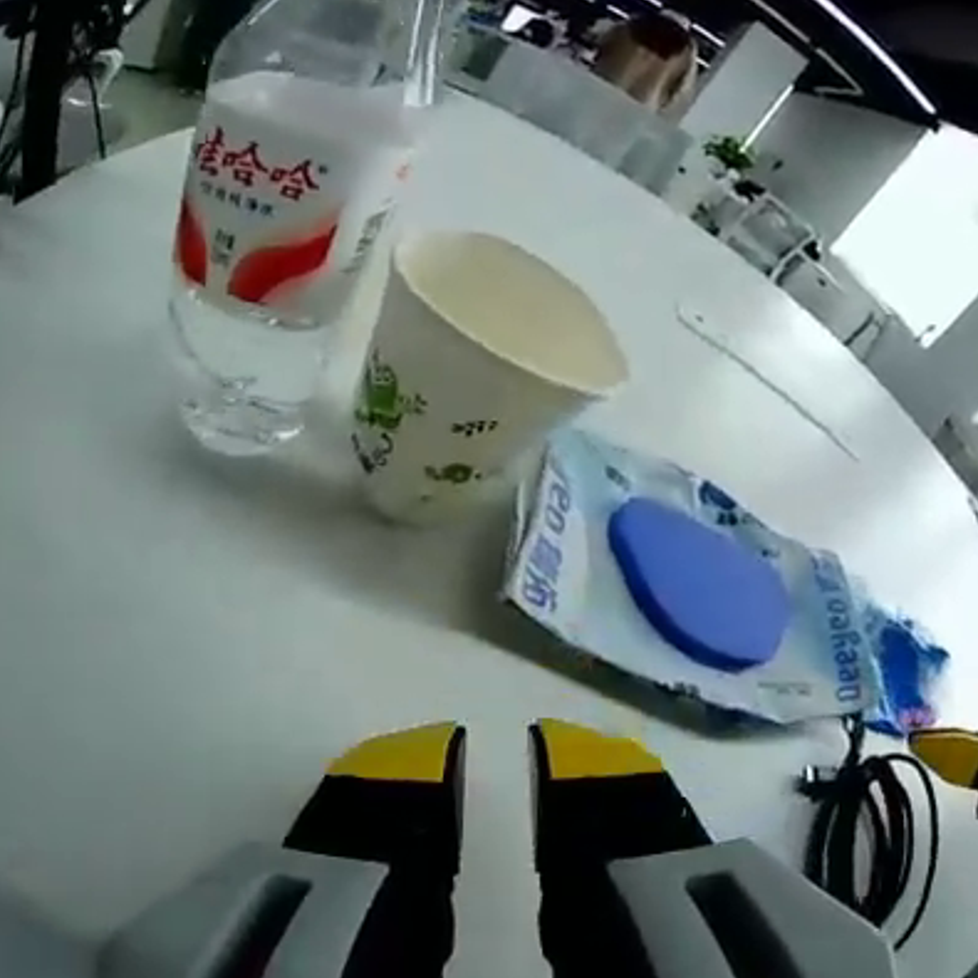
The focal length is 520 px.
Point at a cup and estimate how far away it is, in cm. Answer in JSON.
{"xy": [491, 350], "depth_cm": 11.3}
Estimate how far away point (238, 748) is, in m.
0.111
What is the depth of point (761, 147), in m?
4.587
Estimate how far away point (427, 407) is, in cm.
13.2
